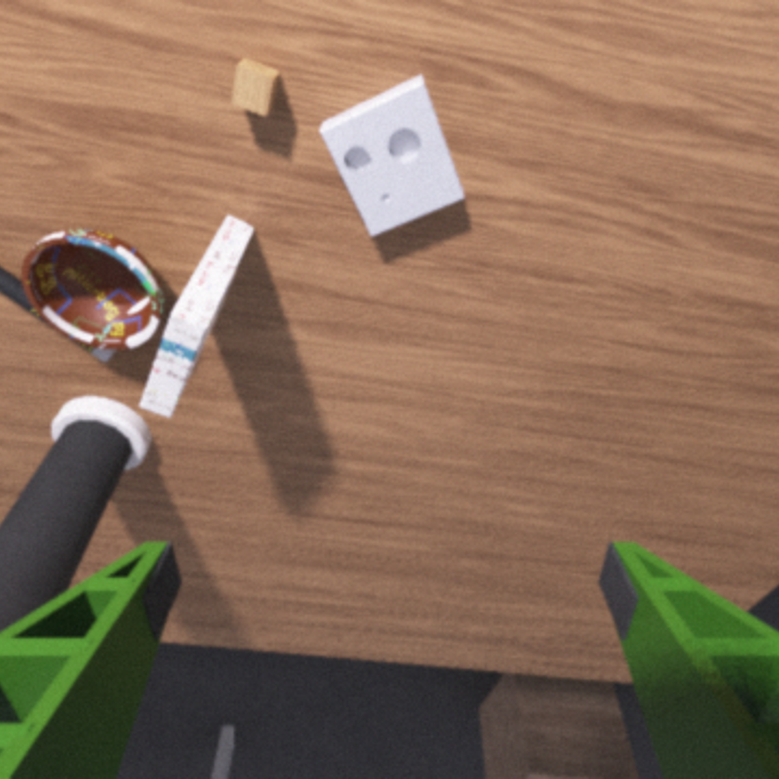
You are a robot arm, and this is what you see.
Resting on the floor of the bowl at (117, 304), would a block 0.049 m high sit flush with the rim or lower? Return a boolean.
False
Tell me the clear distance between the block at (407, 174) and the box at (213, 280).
Roughly 0.085 m
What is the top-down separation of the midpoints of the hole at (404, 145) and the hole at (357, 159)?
Roughly 0.033 m
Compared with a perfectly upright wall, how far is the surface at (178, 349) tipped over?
Roughly 90°
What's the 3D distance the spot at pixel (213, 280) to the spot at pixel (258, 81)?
Roughly 0.125 m
